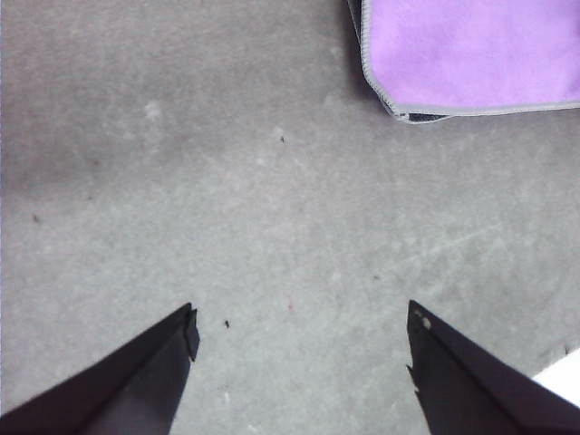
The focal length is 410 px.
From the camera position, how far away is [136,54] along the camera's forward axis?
237mm

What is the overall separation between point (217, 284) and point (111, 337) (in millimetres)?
67

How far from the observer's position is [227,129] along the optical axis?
0.26 meters

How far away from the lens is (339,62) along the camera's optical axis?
282 millimetres

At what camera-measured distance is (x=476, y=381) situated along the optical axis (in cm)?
8.5

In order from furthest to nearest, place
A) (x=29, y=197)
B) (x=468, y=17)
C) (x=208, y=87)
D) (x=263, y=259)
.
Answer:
(x=468, y=17) → (x=263, y=259) → (x=208, y=87) → (x=29, y=197)

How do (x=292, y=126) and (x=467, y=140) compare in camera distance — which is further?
(x=467, y=140)

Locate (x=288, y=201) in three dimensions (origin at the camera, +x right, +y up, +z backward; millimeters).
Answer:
(-9, 10, -277)

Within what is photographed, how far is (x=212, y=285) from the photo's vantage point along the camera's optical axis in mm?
263

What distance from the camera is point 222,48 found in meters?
0.25

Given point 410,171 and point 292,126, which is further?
point 410,171

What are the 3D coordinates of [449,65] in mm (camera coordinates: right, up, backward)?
(106, 108, -296)

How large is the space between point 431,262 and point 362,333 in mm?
79

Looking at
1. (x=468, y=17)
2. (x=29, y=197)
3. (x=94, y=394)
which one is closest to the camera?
(x=94, y=394)

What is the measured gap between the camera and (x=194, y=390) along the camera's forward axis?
0.864ft

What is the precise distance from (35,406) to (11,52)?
0.21m

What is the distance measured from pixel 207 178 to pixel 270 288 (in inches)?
3.33

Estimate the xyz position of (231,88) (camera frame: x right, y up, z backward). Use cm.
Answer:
(-4.4, 8.0, -25.8)

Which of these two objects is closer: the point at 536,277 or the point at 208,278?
the point at 208,278

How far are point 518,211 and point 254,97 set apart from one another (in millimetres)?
244

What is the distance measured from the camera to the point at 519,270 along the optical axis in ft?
1.17

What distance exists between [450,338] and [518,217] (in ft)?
0.95

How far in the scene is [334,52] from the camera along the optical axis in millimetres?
281
